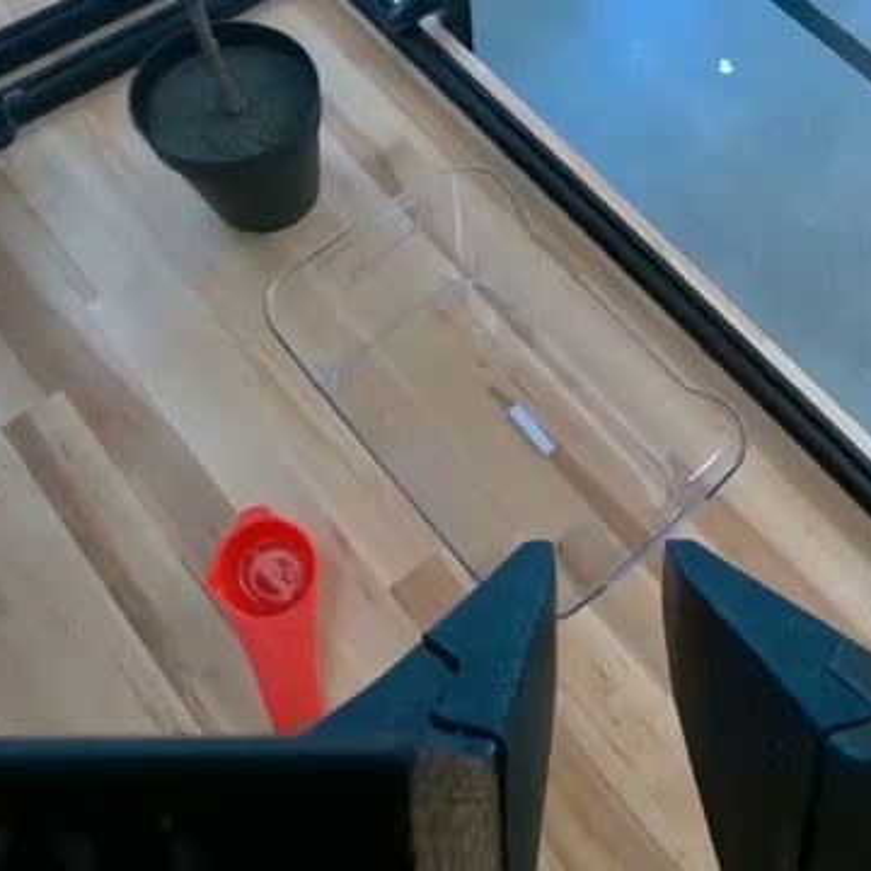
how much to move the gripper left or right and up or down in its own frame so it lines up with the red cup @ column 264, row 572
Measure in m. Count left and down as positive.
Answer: 0.182, 0.191
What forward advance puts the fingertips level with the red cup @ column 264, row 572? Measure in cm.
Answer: 32.5
